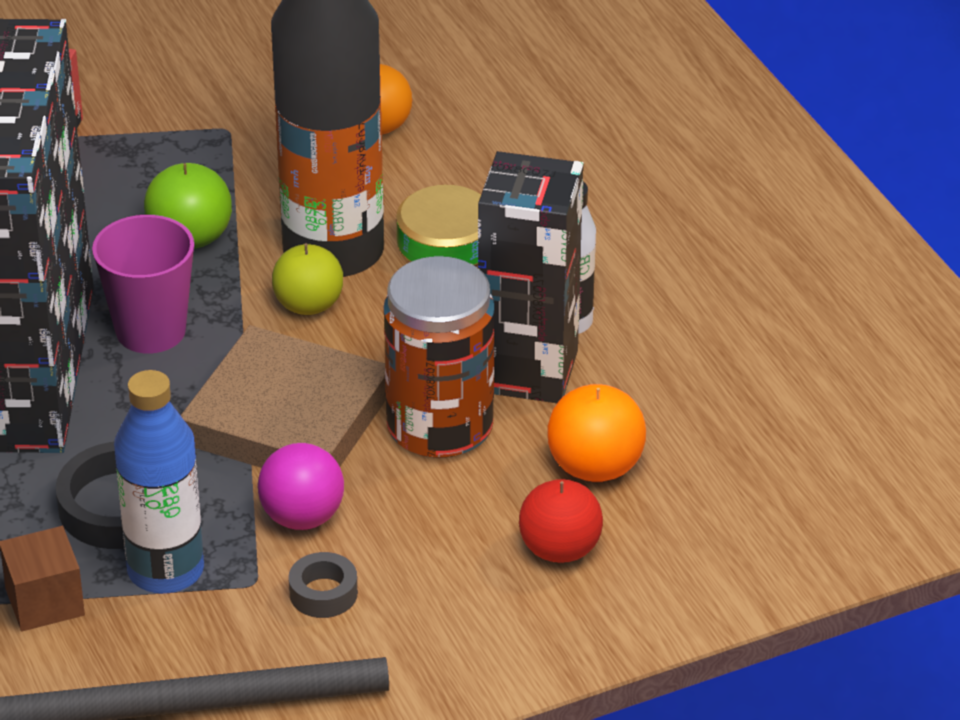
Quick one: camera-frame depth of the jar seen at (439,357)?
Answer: 2.36m
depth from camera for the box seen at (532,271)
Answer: 2.40m
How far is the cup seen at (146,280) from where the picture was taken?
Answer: 2.47m
